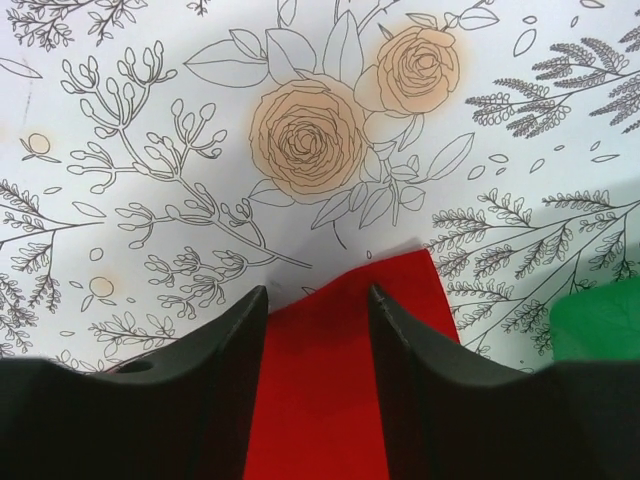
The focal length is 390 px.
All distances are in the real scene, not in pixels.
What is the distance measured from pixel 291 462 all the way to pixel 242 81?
168 millimetres

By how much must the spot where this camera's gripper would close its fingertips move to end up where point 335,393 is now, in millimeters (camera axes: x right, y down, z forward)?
(8, 46, 23)

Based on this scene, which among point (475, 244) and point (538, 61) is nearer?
point (538, 61)

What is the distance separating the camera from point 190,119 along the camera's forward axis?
0.128 meters

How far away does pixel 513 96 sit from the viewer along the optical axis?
0.419ft

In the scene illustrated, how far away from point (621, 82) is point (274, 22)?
0.114 meters

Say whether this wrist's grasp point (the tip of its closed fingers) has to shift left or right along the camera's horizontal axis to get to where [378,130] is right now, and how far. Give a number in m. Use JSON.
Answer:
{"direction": "right", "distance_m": 0.021}

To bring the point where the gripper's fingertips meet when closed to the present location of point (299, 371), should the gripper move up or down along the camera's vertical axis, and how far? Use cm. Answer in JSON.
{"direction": "down", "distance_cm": 3.5}

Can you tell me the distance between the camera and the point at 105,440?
4.5 centimetres

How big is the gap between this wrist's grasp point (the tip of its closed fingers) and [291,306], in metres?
0.012

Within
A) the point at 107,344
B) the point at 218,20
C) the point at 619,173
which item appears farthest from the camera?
the point at 107,344

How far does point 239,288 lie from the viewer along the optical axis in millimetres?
152

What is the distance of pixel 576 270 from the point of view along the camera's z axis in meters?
0.152

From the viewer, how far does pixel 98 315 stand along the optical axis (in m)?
0.154

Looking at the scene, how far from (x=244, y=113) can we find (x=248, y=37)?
0.022m

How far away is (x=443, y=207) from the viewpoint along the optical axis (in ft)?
0.464

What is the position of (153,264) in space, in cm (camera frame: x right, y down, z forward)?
(-6.3, 0.8, 14.7)

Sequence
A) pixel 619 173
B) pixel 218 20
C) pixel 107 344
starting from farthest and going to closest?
pixel 107 344 > pixel 619 173 > pixel 218 20

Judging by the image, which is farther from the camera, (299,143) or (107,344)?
(107,344)

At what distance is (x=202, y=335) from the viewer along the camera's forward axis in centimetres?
9.6

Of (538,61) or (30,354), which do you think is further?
(30,354)

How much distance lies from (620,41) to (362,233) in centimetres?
10.2

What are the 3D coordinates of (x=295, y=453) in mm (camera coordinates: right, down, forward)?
(-12, 98, 183)

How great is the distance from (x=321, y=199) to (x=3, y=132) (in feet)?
0.352

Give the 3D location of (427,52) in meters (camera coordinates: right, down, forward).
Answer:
(0.034, -0.060, 0.122)

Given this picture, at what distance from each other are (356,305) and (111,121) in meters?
0.108

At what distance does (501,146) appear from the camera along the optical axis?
0.134m
